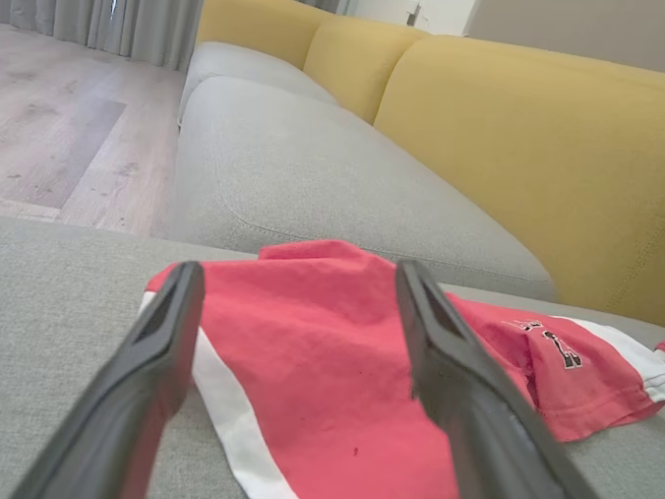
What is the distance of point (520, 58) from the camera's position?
1.087 metres

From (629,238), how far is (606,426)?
1.635ft

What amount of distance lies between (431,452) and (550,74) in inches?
37.45

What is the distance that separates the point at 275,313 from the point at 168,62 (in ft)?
11.477

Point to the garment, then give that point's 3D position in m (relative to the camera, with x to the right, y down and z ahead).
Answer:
[315,394], at (-0.008, 0.067, 0.224)

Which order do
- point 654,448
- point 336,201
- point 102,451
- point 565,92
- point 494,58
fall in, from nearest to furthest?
point 102,451, point 654,448, point 336,201, point 565,92, point 494,58

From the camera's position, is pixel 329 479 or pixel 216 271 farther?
pixel 216 271

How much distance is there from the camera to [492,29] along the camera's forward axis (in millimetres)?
1694

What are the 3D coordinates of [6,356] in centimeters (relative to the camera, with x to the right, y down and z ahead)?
(-15.7, 5.2, 21.9)

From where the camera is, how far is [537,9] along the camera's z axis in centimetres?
149.6

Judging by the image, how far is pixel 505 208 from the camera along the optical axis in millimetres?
974

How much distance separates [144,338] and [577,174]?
88.6 centimetres

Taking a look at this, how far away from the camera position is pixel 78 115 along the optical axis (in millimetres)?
1761

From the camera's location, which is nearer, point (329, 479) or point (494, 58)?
point (329, 479)

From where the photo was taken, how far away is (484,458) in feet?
0.221

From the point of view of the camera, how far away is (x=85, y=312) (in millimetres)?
266

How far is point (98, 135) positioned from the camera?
1633 mm

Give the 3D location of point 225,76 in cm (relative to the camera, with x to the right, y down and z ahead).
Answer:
(-32.9, -53.5, 144.9)
